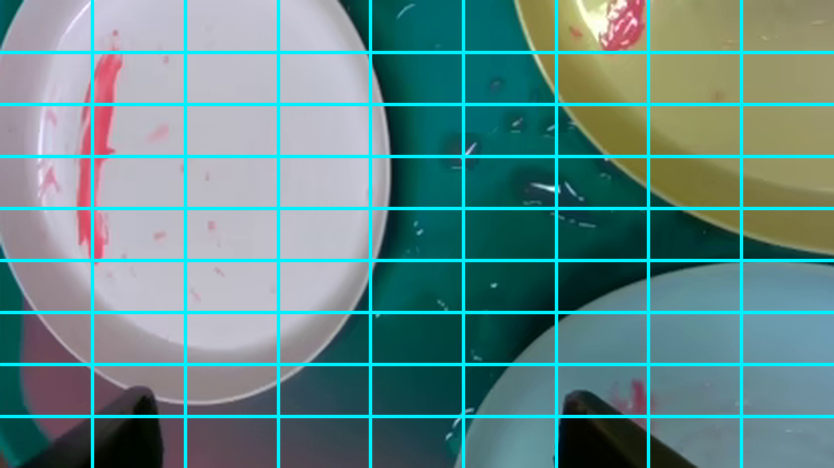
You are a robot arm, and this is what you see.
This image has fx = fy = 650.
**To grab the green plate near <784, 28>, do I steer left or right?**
right

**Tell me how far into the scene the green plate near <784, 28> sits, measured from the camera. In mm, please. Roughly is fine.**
about 181 mm

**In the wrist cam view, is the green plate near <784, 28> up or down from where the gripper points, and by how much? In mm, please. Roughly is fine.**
up by 36 mm

